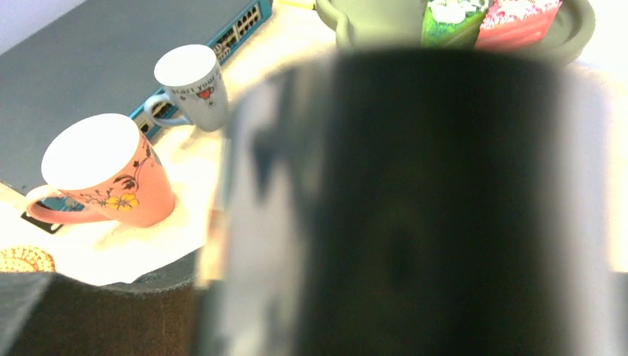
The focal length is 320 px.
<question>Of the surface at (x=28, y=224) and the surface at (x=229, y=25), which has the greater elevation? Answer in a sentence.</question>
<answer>Of the surface at (x=28, y=224) and the surface at (x=229, y=25), the surface at (x=229, y=25) is higher.</answer>
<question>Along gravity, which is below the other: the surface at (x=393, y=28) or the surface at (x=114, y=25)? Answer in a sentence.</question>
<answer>The one that's lower is the surface at (x=114, y=25).</answer>
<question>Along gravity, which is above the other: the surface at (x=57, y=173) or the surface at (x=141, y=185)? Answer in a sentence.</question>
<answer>The one that's higher is the surface at (x=57, y=173).</answer>
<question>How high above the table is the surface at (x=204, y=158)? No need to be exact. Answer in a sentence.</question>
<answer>Relative to the table, the height of the surface at (x=204, y=158) is 0cm.</answer>
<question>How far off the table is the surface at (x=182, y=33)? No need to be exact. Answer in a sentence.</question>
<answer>The surface at (x=182, y=33) is 4cm above the table.</answer>
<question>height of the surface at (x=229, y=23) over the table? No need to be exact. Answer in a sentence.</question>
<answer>The surface at (x=229, y=23) is 4cm above the table.</answer>
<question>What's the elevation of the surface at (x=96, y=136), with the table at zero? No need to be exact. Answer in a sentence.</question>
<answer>Relative to the table, the height of the surface at (x=96, y=136) is 10cm.</answer>
